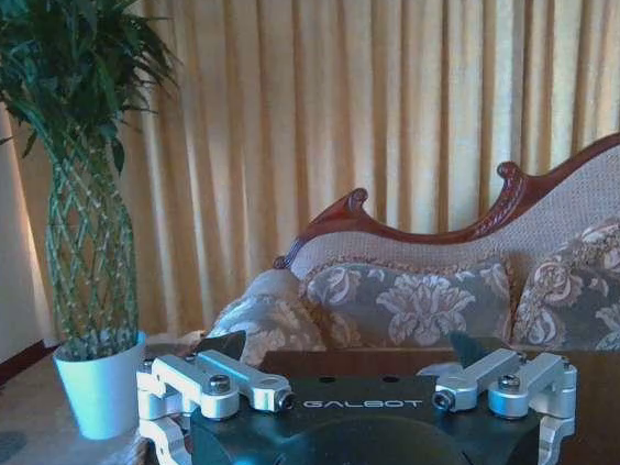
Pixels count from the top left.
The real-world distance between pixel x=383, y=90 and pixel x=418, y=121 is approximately 0.22 m.
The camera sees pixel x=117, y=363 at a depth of 1.66 m.
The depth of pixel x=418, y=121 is 2.08 m.
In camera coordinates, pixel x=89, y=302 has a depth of 1.69 m.
